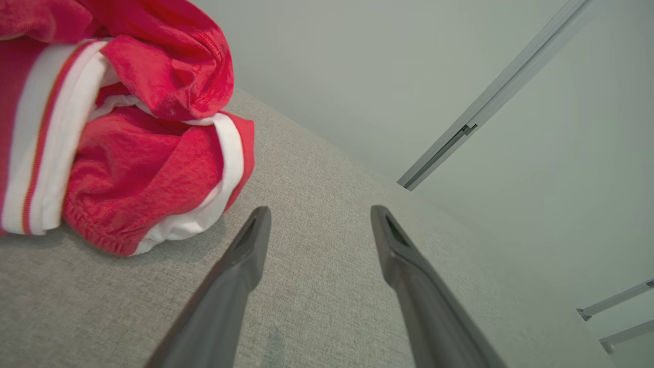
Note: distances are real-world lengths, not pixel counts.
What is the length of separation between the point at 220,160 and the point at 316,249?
12.2cm

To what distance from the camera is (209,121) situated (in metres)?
0.138

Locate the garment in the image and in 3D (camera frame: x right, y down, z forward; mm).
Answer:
(117, 127), at (-103, -26, 123)

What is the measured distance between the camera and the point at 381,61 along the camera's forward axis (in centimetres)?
57.7

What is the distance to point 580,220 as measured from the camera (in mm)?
750

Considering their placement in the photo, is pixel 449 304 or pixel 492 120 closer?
pixel 449 304

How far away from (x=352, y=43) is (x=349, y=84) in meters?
0.091

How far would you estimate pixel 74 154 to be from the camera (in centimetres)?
12.6

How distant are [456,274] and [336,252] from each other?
0.182 m

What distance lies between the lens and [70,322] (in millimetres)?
119

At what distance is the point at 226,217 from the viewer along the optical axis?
0.202 metres

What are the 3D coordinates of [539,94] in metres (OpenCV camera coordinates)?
(0.511, -0.201, 0.581)

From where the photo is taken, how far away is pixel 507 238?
32.40 inches

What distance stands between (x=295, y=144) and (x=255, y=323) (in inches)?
9.16

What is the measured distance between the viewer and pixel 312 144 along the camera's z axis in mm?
378

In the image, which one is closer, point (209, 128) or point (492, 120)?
point (209, 128)

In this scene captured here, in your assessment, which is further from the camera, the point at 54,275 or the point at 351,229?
the point at 351,229

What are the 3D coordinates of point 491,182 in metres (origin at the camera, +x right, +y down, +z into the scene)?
(0.485, 0.010, 0.728)
